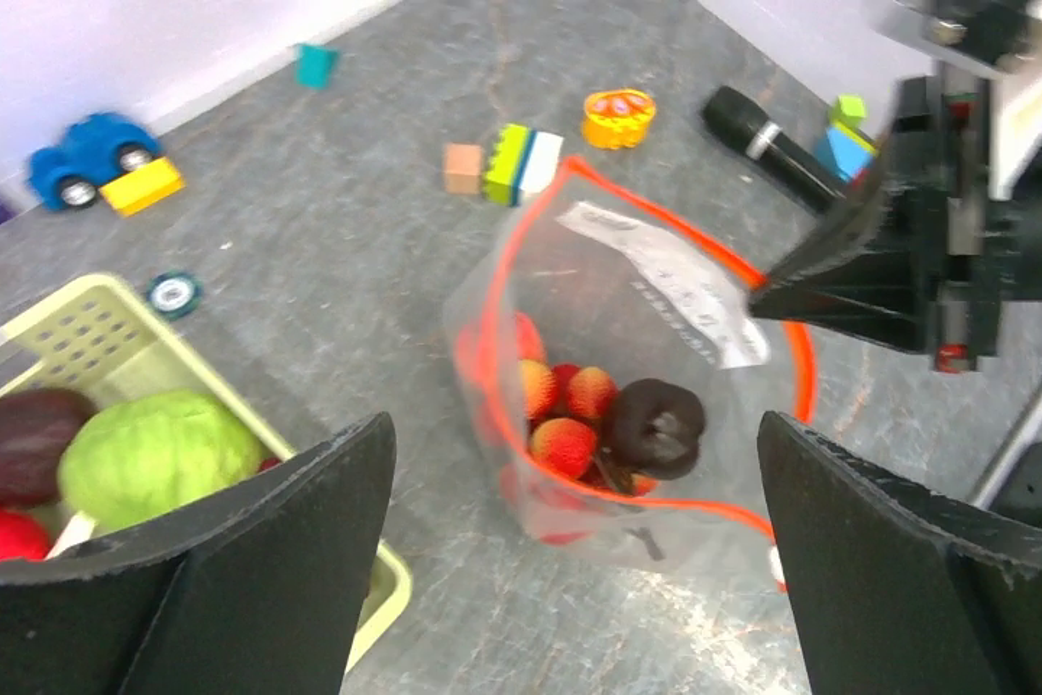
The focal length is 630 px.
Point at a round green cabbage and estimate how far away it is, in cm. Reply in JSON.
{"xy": [162, 449], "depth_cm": 34.7}
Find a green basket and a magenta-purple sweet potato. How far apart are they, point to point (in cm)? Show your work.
Green basket: at (103, 348), depth ≈ 43.1 cm
Magenta-purple sweet potato: at (18, 433), depth ≈ 36.9 cm
Gap in the image plane ≈ 5.1 cm
Depth gap = 43.1 - 36.9 = 6.2 cm
Straight-line distance = sqrt(gap in the image plane^2 + depth gap^2) = sqrt(5.1^2 + 6.2^2) = 8.0 cm
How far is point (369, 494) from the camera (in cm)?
13.0
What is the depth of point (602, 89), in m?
0.620
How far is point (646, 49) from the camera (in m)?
0.647
